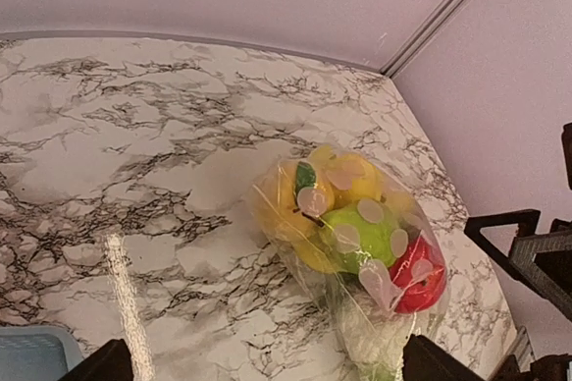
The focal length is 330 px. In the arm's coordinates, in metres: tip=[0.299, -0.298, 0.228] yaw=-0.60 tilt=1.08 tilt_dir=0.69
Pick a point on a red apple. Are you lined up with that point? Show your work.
Red apple: pixel (418, 272)
Where the gripper would land if lowered vertically: (156, 370)
Gap right in the image ~ 0.199 m
Gap up in the image ~ 0.081 m
Image right, in the arm's axes = (cos(yaw), sin(yaw)) = (cos(-0.60), sin(-0.60)) = (0.825, -0.565)
Image up, in the arm's axes = (-sin(yaw), cos(yaw)) = (0.565, 0.825)
Move = gap right * image right + gap up * image up = 0.199 * (0.825, -0.565) + 0.081 * (0.565, 0.825) = (0.210, -0.046) m
Goal = tip + move = (0.299, -0.298) + (0.210, -0.046) = (0.509, -0.344) m
Length of the move = sqrt(0.210**2 + (-0.046)**2) = 0.215 m
Lined up (within 0.02 m)? 0.215 >= 0.02, so no
